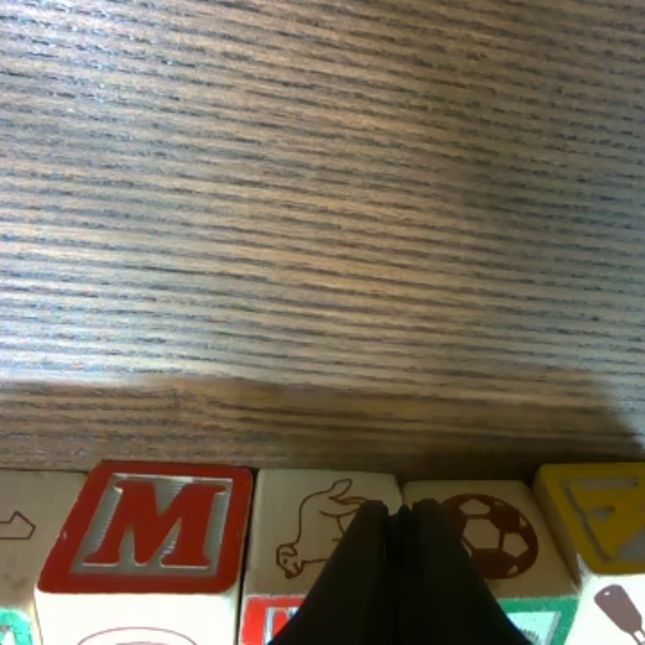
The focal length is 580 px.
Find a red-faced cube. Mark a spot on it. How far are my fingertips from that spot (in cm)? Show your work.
Where the fingertips would meet: pixel (398, 530), depth ≈ 9.5 cm
Red-faced cube: pixel (138, 584), depth ≈ 9.0 cm
Ahead = object depth - fingertip depth = 9.0 - 9.5 = -0.5 cm
Right of the fingertips ≈ -4.0 cm
Down from the fingertips ≈ 0.7 cm
Straight-line distance = sqrt(ahead^2 + right^2 + down^2) = sqrt((-0.5)^2 + (-4.0)^2 + 0.7^2) = 4.1 cm
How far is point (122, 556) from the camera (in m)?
0.094
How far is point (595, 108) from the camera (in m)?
0.093
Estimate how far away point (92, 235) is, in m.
0.092
